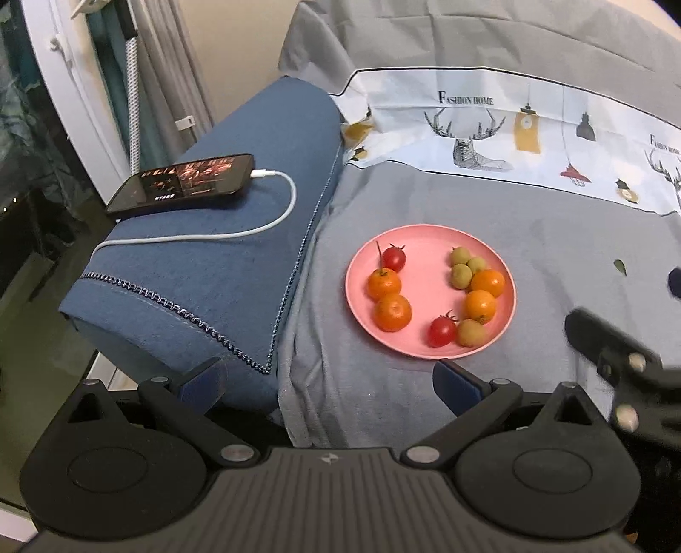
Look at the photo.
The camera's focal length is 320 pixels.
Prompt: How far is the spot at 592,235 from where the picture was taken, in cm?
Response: 39.2 cm.

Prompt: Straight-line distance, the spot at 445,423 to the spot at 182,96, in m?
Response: 1.005 m.

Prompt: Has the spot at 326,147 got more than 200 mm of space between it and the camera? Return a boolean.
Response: True

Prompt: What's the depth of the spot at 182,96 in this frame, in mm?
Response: 745 mm.

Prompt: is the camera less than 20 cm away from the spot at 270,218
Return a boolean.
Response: False

